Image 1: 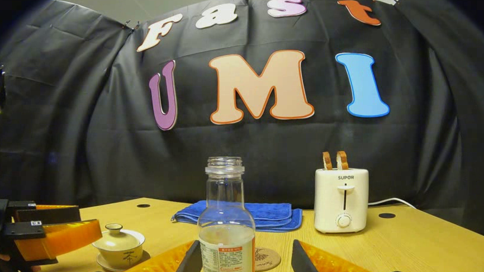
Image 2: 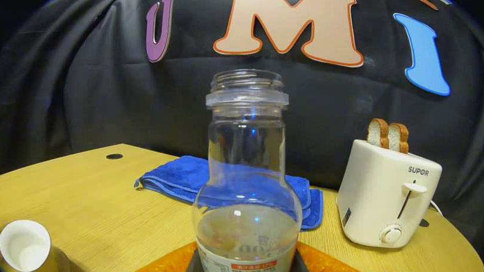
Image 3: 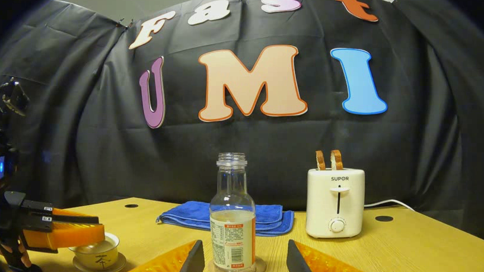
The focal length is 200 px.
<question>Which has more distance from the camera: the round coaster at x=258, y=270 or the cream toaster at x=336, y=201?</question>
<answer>The cream toaster, I'd say.</answer>
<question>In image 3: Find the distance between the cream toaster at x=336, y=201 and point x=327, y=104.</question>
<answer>Just about 36.7 cm.</answer>
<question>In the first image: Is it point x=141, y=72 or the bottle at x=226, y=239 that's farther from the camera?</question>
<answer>point x=141, y=72</answer>
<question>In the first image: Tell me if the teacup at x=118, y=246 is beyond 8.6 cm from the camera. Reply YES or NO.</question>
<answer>YES.</answer>
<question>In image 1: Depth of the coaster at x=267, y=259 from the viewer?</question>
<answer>25.3 cm, roughly.</answer>
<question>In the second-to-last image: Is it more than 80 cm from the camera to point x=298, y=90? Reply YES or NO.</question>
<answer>NO.</answer>
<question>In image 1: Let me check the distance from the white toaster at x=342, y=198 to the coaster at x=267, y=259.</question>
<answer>20.9 cm</answer>
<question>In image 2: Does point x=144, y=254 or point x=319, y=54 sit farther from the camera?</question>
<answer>Point x=319, y=54.</answer>
